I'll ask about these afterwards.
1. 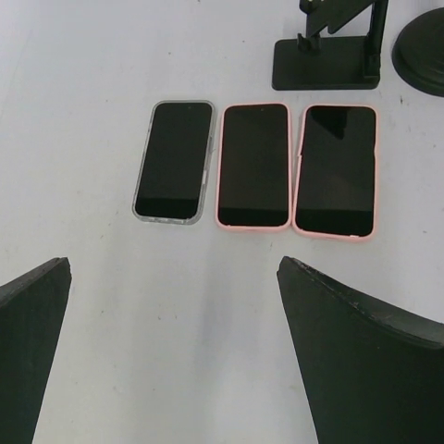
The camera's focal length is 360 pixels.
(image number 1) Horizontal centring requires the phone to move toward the left.
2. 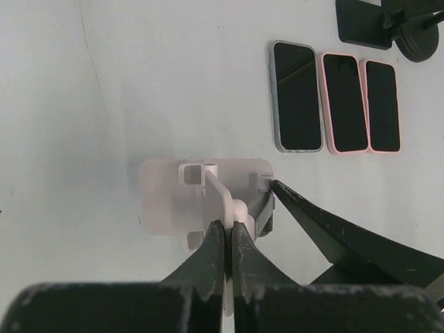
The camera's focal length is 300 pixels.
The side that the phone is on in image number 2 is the right.
